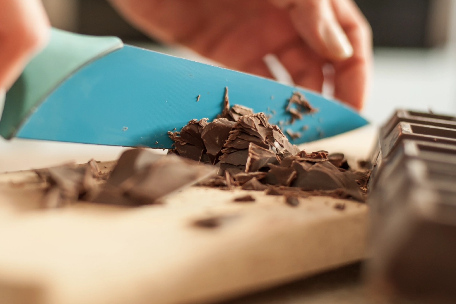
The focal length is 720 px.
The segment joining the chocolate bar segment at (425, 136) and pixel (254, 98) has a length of 76 millimetres.
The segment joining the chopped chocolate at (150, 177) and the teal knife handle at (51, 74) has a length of 58 millimetres.
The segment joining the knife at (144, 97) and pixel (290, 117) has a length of 81 millimetres.
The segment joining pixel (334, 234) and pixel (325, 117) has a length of 134 millimetres.
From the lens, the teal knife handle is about 269 millimetres away.
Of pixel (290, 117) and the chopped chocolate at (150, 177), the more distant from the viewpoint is pixel (290, 117).
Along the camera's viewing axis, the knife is 292 millimetres out.
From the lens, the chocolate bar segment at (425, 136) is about 272 millimetres away.
